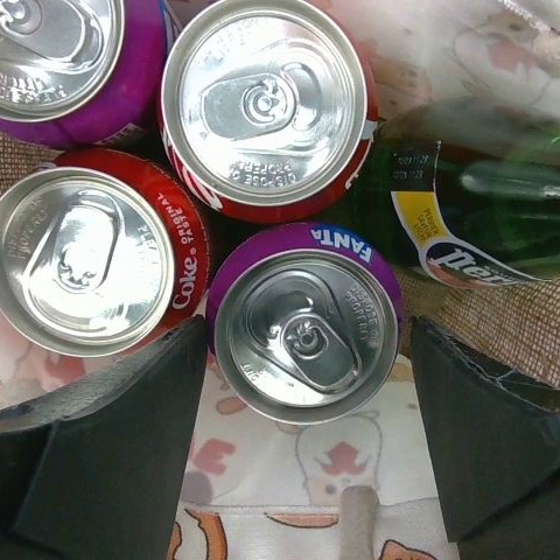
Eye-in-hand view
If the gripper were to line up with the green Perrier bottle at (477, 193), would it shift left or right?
right
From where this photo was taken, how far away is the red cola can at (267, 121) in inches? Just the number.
4.7
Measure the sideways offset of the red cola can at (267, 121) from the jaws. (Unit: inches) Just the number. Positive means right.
-0.4
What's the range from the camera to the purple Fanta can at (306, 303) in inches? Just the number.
5.1
